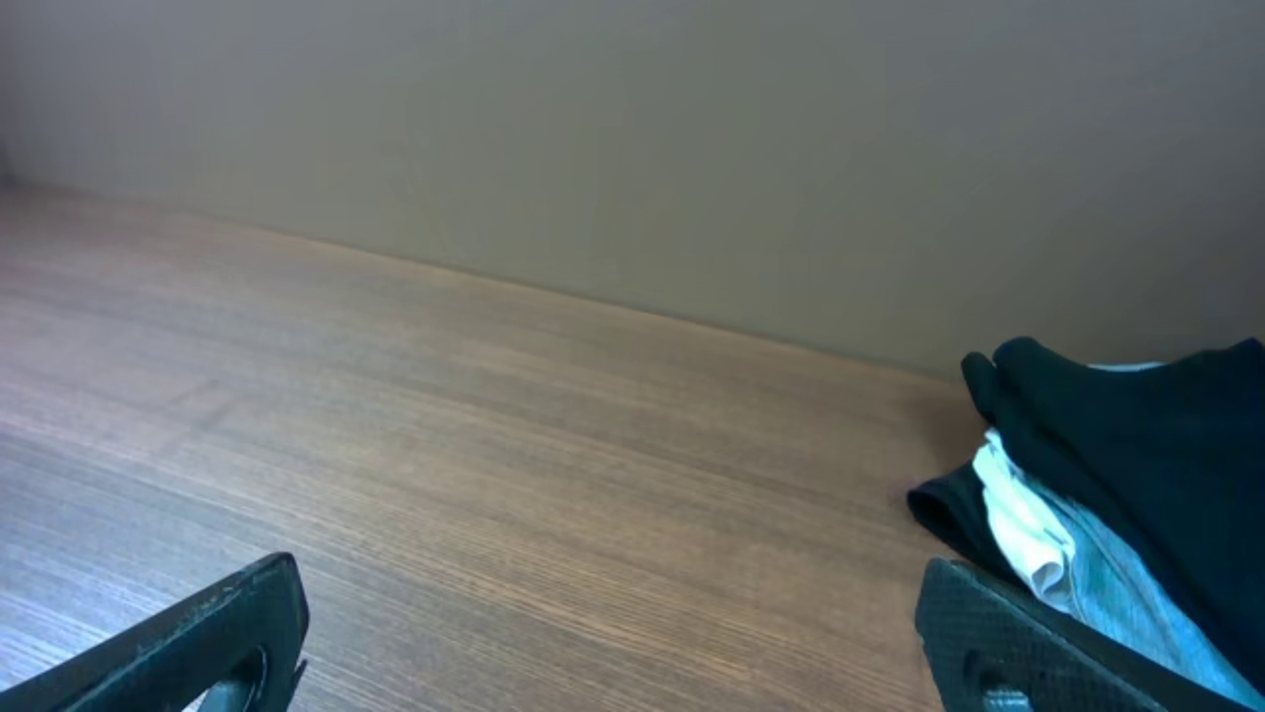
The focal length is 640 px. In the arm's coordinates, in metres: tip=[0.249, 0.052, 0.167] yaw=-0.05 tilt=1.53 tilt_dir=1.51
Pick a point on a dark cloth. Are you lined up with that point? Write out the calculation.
Dark cloth: pixel (945, 501)
Going straight down, the gripper lands: below the picture
Offset right in the picture ~ 0.216 m
Offset up in the picture ~ 0.243 m
Picture right, in the arm's axes = (cos(yaw), sin(yaw)) = (cos(-0.05), sin(-0.05)) = (0.999, -0.050)
Picture up, in the arm's axes = (-sin(yaw), cos(yaw)) = (0.050, 0.999)
Move = offset right * picture right + offset up * picture up = 0.216 * (0.999, -0.050) + 0.243 * (0.050, 0.999) = (0.228, 0.232) m
New position = tip + move = (0.249, 0.052) + (0.228, 0.232) = (0.477, 0.284) m
Length of the move = sqrt(0.228**2 + 0.232**2) = 0.325 m
Lined up (within 0.02 m)? 0.325 >= 0.02, so no
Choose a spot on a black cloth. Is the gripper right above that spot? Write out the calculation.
Black cloth: pixel (1139, 442)
Going straight down, the gripper lands: below the picture
Offset right in the picture ~ 0.325 m
Offset up in the picture ~ 0.252 m
Picture right, in the arm's axes = (cos(yaw), sin(yaw)) = (cos(-0.05), sin(-0.05)) = (0.999, -0.050)
Picture up, in the arm's axes = (-sin(yaw), cos(yaw)) = (0.050, 0.999)
Move = offset right * picture right + offset up * picture up = 0.325 * (0.999, -0.050) + 0.252 * (0.050, 0.999) = (0.337, 0.235) m
New position = tip + move = (0.249, 0.052) + (0.337, 0.235) = (0.586, 0.287) m
Length of the move = sqrt(0.337**2 + 0.235**2) = 0.411 m
Lined up (within 0.02 m)? 0.411 >= 0.02, so no
